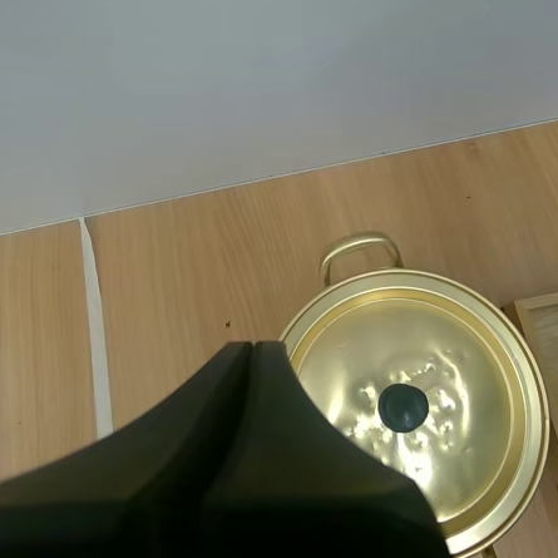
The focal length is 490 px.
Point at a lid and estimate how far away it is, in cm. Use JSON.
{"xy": [453, 371], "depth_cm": 29.8}
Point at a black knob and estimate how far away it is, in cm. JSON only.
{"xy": [403, 406], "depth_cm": 26.8}
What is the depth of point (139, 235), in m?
0.41
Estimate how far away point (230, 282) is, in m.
0.40
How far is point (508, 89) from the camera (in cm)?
36.4
